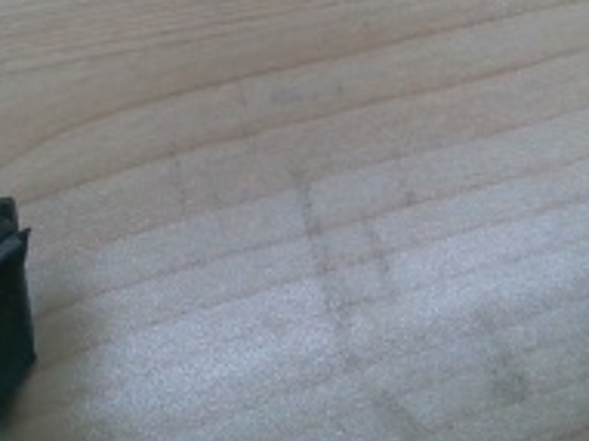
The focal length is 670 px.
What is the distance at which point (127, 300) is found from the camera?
103 millimetres

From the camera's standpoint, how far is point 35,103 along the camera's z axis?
116 millimetres

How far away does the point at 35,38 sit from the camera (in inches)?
4.76

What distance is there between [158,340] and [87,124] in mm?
40

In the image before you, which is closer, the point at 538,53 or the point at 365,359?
the point at 365,359

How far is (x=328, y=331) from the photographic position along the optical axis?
0.102 meters

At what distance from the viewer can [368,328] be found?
10.2cm

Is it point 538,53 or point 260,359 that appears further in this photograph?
point 538,53

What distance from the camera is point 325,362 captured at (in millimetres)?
100

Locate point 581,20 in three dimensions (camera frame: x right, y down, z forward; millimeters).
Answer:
(54, -38, 125)

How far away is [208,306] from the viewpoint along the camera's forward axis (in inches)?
4.05

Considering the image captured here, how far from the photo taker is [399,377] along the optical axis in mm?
100

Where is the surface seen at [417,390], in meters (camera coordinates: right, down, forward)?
(0.018, 0.025, 0.099)

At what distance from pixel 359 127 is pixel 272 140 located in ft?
0.049

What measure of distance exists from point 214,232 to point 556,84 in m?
0.066

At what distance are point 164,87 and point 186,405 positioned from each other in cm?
5.4

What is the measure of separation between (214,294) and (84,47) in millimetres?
53

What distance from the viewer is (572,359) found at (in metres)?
0.101

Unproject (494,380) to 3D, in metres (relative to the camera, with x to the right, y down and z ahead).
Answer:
(0.029, 0.023, 0.100)

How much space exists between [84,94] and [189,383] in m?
0.054
